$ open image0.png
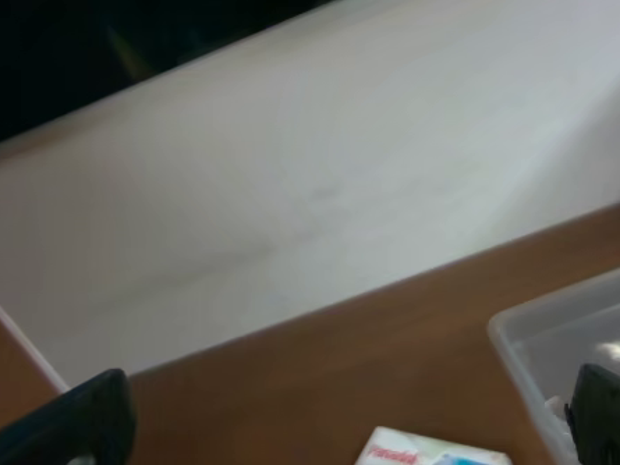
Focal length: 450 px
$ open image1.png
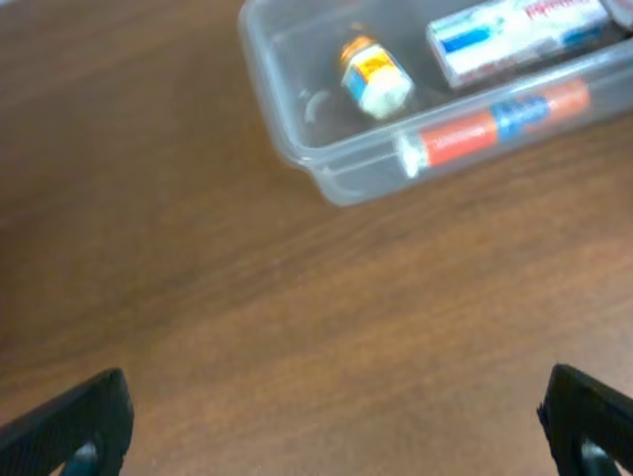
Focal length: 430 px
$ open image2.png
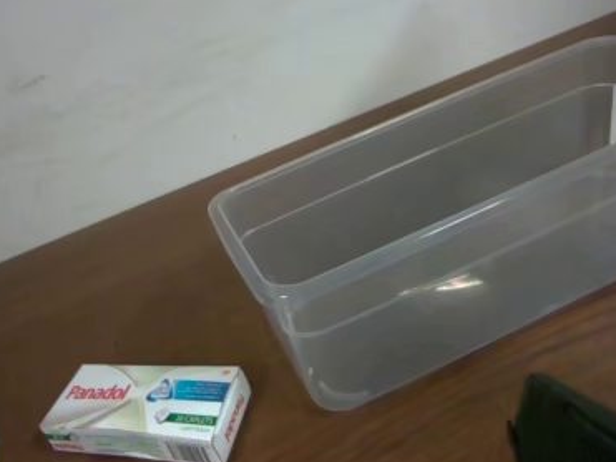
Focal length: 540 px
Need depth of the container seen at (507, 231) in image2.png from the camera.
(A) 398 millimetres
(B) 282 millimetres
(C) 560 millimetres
B
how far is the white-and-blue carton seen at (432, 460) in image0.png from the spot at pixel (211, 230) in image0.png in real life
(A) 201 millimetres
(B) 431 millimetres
B
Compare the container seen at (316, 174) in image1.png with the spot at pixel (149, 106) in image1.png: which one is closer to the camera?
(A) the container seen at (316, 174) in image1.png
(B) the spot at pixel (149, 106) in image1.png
A
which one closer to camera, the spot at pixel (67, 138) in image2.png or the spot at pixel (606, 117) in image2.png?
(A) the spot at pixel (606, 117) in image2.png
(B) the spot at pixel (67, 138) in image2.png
A
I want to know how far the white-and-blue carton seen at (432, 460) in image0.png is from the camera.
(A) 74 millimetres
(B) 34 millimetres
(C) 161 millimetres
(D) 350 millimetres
D
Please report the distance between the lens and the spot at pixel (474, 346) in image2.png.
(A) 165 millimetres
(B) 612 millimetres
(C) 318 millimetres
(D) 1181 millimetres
C
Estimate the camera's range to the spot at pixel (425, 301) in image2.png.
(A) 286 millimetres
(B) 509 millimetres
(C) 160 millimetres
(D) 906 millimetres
A
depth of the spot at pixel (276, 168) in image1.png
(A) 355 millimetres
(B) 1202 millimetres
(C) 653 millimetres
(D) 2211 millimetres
A
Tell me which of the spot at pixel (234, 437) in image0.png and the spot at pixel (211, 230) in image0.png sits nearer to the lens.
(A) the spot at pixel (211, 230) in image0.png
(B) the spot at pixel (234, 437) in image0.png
B
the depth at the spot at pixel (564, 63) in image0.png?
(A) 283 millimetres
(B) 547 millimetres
B
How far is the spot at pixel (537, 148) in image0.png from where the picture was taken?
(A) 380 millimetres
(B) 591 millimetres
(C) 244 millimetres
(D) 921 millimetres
B
